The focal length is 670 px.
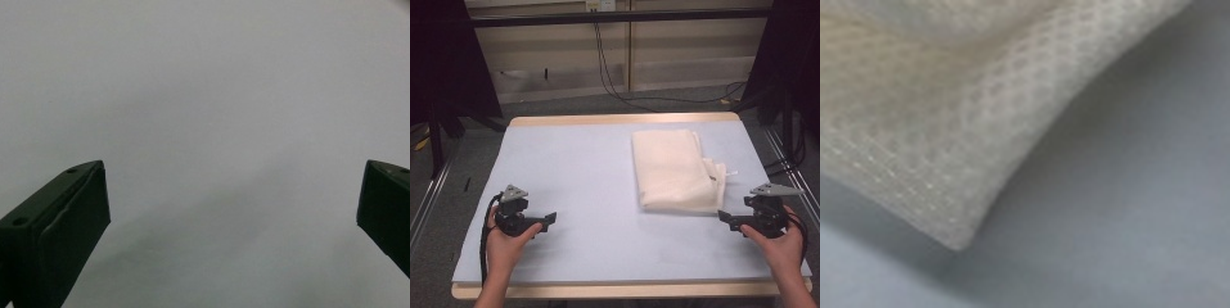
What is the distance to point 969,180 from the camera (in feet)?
0.423

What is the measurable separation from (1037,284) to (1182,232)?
0.036m

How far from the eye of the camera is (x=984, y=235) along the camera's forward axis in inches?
6.25

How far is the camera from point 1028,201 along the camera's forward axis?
163 mm

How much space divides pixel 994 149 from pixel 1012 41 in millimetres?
23

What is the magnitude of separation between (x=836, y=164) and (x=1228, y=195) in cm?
9.1

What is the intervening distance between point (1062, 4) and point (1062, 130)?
0.040 m

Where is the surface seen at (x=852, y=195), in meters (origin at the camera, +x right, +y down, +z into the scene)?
(-0.044, 0.011, 0.166)

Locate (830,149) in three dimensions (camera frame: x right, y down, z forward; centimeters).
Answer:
(-3.9, -0.1, 13.3)

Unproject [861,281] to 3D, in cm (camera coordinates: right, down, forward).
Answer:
(-3.8, 3.0, 15.4)

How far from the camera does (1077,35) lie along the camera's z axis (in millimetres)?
139

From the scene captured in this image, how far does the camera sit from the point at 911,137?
123mm

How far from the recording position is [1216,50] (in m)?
0.184

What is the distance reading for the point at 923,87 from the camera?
4.88 inches

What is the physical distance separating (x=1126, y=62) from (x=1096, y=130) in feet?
0.077

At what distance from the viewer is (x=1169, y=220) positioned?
15.9cm

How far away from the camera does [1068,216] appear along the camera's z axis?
0.160 m

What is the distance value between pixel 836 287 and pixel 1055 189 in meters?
0.057
